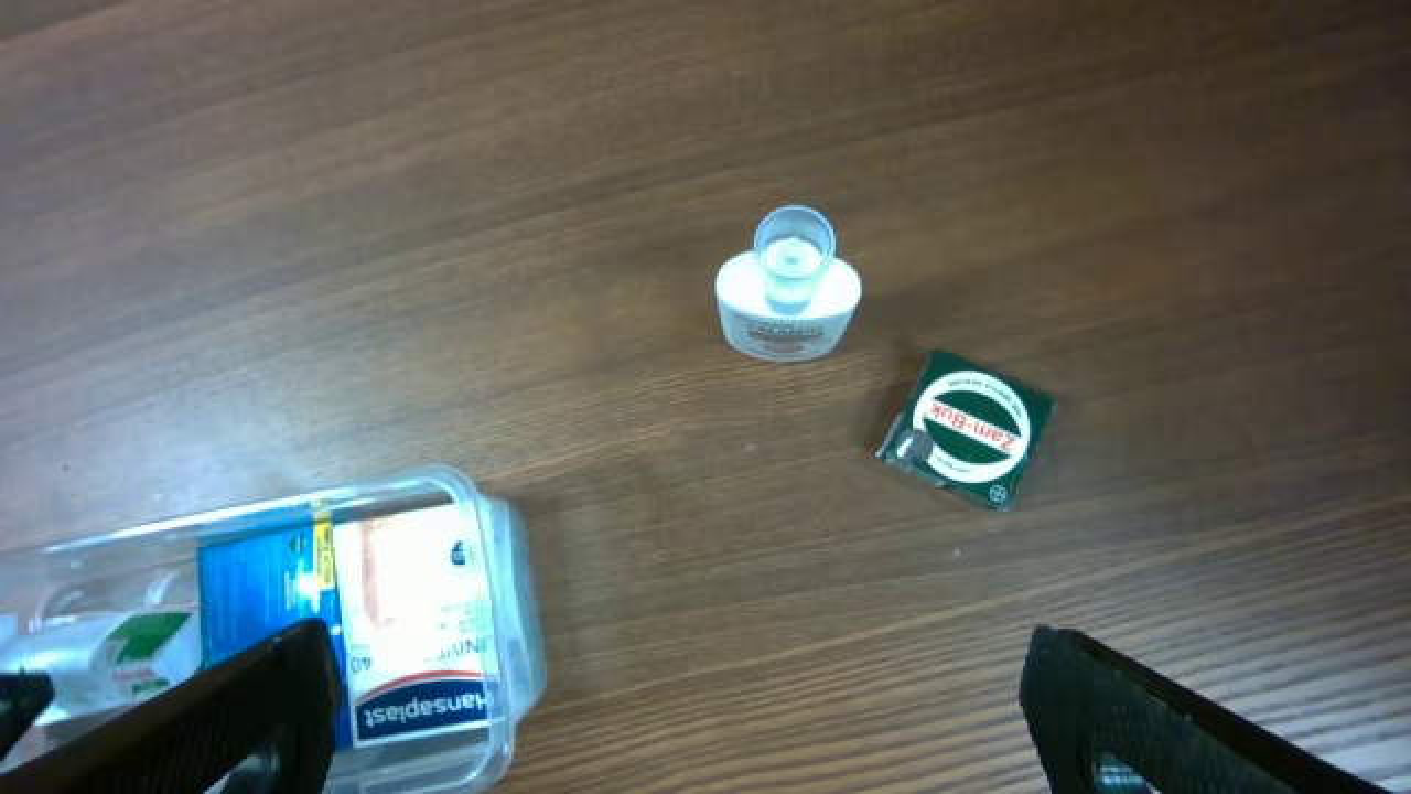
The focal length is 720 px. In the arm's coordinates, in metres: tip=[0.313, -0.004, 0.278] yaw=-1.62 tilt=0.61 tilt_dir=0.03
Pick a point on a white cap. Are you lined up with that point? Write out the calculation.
White cap: pixel (785, 298)
Going straight down, the gripper lands at: (731, 558)
Offset right in the picture ~ 0.023 m
Offset up in the picture ~ 0.109 m
Picture right, in the arm's axes = (cos(yaw), sin(yaw)) = (cos(-1.62), sin(-1.62)) = (-0.049, -0.999)
Picture up, in the arm's axes = (-sin(yaw), cos(yaw)) = (0.999, -0.049)
Move = offset right * picture right + offset up * picture up = 0.023 * (-0.049, -0.999) + 0.109 * (0.999, -0.049) = (0.108, -0.028) m
Goal = tip + move = (0.313, -0.004) + (0.108, -0.028) = (0.421, -0.032) m
Length of the move = sqrt(0.108**2 + (-0.028)**2) = 0.112 m
Lined up (within 0.02 m)? 0.112 >= 0.02, so no
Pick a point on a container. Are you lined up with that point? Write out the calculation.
Container: pixel (505, 578)
Going straight down, the gripper lands at: (731, 558)
Offset right in the picture ~ -0.114 m
Offset up in the picture ~ -0.011 m
Picture right, in the arm's axes = (cos(yaw), sin(yaw)) = (cos(-1.62), sin(-1.62)) = (-0.049, -0.999)
Picture up, in the arm's axes = (-sin(yaw), cos(yaw)) = (0.999, -0.049)
Move = offset right * picture right + offset up * picture up = -0.114 * (-0.049, -0.999) + (-0.011) * (0.999, -0.049) = (-0.005, 0.114) m
Goal = tip + move = (0.313, -0.004) + (-0.005, 0.114) = (0.308, 0.110) m
Length of the move = sqrt((-0.005)**2 + 0.114**2) = 0.114 m
Lined up (within 0.02 m)? 0.114 >= 0.02, so no
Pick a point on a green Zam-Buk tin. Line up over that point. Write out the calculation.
Green Zam-Buk tin: pixel (966, 431)
Going straight down, the gripper lands at: (731, 558)
Offset right in the picture ~ 0.117 m
Offset up in the picture ~ 0.065 m
Picture right, in the arm's axes = (cos(yaw), sin(yaw)) = (cos(-1.62), sin(-1.62)) = (-0.049, -0.999)
Picture up, in the arm's axes = (-sin(yaw), cos(yaw)) = (0.999, -0.049)
Move = offset right * picture right + offset up * picture up = 0.117 * (-0.049, -0.999) + 0.065 * (0.999, -0.049) = (0.059, -0.120) m
Goal = tip + move = (0.313, -0.004) + (0.059, -0.120) = (0.372, -0.124) m
Length of the move = sqrt(0.059**2 + (-0.120)**2) = 0.134 m
Already lined up (within 0.02 m)? 0.134 >= 0.02, so no
